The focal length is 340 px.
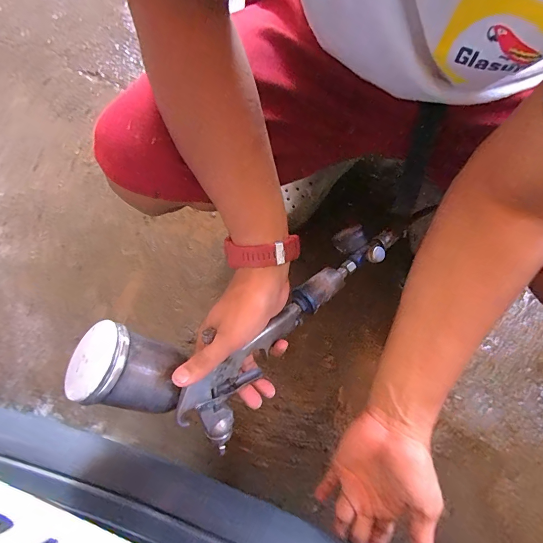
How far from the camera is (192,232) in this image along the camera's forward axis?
27.99 inches

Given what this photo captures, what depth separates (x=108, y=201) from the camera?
736 millimetres

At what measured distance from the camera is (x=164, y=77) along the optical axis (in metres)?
0.279

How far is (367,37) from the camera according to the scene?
273mm

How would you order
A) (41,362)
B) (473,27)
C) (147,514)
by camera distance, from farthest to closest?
(41,362) → (147,514) → (473,27)

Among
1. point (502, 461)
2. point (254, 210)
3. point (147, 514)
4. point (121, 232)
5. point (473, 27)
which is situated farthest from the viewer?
point (121, 232)

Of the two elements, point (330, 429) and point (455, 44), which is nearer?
point (455, 44)

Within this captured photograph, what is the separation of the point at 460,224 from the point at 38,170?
0.842 metres

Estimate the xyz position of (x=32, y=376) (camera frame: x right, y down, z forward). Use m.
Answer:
(-0.437, 0.193, 0.626)

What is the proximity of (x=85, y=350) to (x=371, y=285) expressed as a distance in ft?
1.606

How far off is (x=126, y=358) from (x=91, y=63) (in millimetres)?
857

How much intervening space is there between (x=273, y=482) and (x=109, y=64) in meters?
0.995

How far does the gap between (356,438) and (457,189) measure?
267 millimetres

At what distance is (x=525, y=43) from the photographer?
220 millimetres

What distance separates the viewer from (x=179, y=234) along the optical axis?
2.341 feet

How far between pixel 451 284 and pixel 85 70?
3.161ft

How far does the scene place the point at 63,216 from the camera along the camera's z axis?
725 millimetres

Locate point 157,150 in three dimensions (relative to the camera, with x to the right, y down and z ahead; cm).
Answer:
(-11.0, -11.7, 33.0)

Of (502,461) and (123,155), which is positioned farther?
(502,461)

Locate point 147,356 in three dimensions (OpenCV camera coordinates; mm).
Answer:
(-124, 85, 341)

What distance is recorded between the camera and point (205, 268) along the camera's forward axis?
0.693 m

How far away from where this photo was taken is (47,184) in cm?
75.0

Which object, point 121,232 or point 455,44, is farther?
point 121,232
